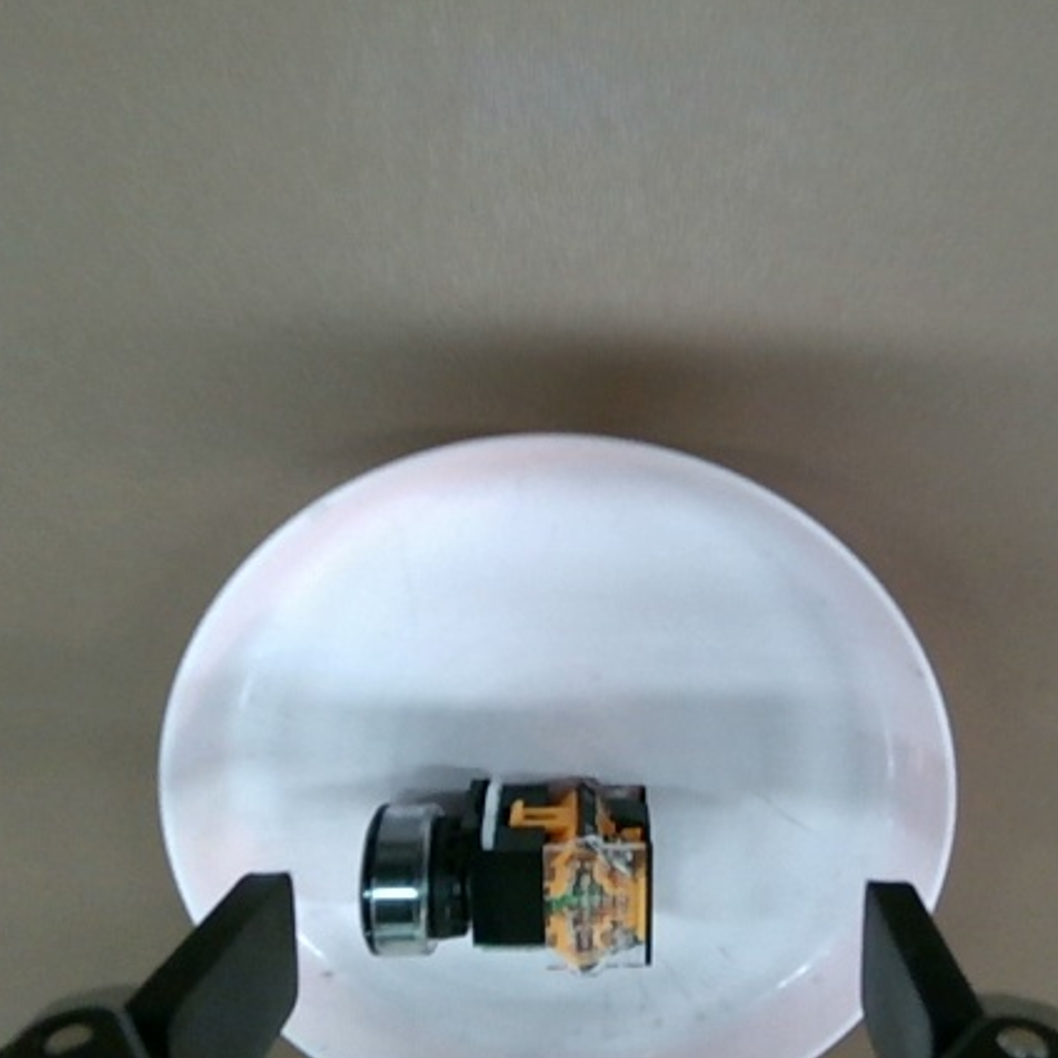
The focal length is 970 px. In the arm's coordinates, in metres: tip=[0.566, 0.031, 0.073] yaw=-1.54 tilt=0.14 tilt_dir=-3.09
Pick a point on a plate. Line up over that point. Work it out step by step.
Plate: pixel (571, 601)
Where the gripper would land: (602, 717)
Offset right in the picture ≈ -0.006 m
Offset up in the picture ≈ 0.030 m
Picture right, in the arm's axes = (cos(yaw), sin(yaw)) = (cos(-1.54), sin(-1.54)) = (0.031, -1.000)
Picture up, in the arm's axes = (-sin(yaw), cos(yaw)) = (1.000, 0.031)
Move = offset right × picture right + offset up × picture up = -0.006 × (0.031, -1.000) + 0.030 × (1.000, 0.031) = (0.030, 0.007) m
Target = tip + move = (0.566, 0.031) + (0.030, 0.007) = (0.596, 0.038) m
Length of the move = √(0.030² + 0.007²) = 0.031 m
Lined up to begin with (within 0.02 m)? 0.031 ≥ 0.02, so no
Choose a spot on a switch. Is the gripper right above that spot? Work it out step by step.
Switch: pixel (521, 879)
Where the gripper would land: (602, 717)
Offset right in the picture ≈ -0.018 m
Offset up in the picture ≈ -0.025 m
Picture right, in the arm's axes = (cos(yaw), sin(yaw)) = (cos(-1.54), sin(-1.54)) = (0.031, -1.000)
Picture up, in the arm's axes = (-sin(yaw), cos(yaw)) = (1.000, 0.031)
Move = offset right × picture right + offset up × picture up = -0.018 × (0.031, -1.000) + (-0.025) × (1.000, 0.031) = (-0.026, 0.017) m
Target = tip + move = (0.566, 0.031) + (-0.026, 0.017) = (0.540, 0.048) m
Length of the move = √((-0.026)² + 0.017²) = 0.031 m
Lined up (within 0.02 m)? 0.031 ≥ 0.02, so no
